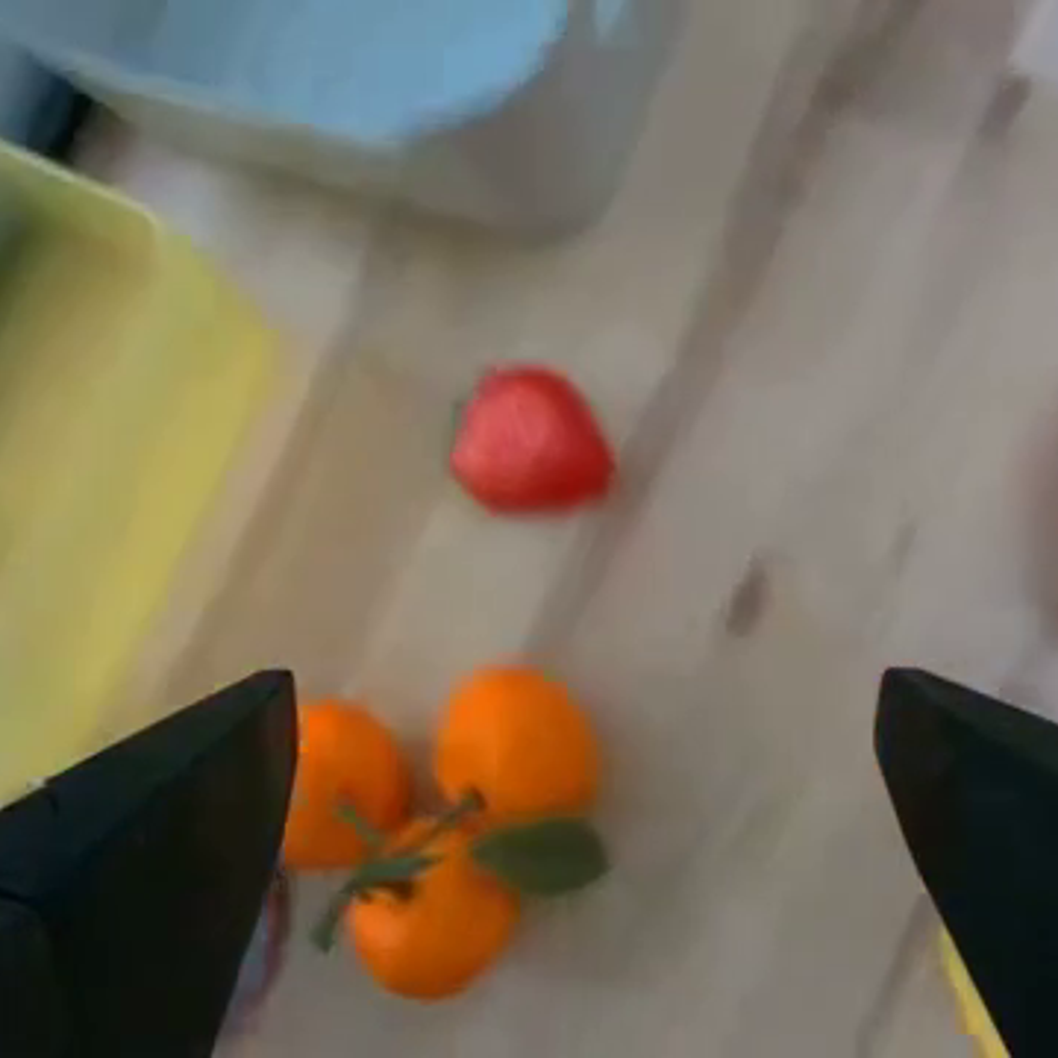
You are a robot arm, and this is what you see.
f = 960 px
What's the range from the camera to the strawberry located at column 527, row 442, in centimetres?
Approximately 25.0 centimetres.
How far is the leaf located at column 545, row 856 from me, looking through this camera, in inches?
Approximately 8.9 inches.
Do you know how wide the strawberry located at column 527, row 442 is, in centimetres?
Approximately 4.1 centimetres.
